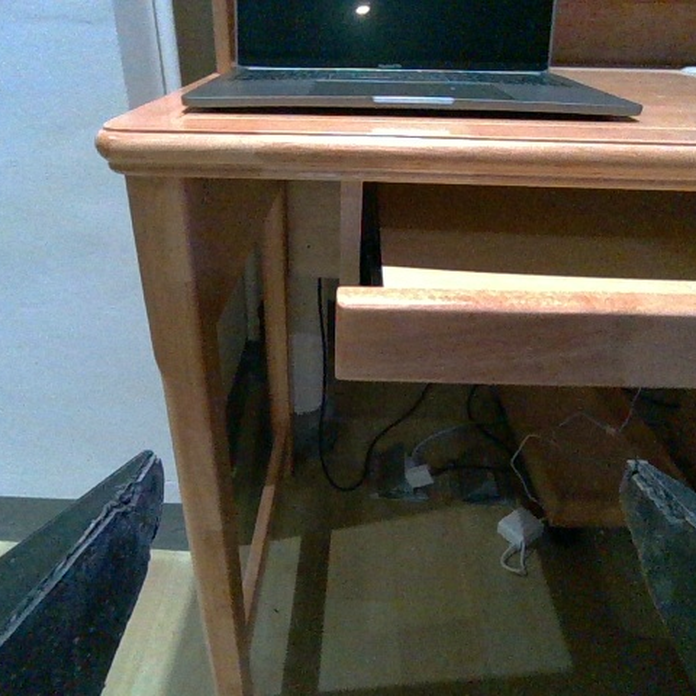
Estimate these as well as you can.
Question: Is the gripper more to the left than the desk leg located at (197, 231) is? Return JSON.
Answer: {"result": false}

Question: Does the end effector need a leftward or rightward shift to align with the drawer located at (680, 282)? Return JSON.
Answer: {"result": "right"}

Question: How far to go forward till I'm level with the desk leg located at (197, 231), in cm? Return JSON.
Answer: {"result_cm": 28.6}

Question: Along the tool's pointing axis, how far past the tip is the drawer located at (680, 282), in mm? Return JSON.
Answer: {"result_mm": 245}

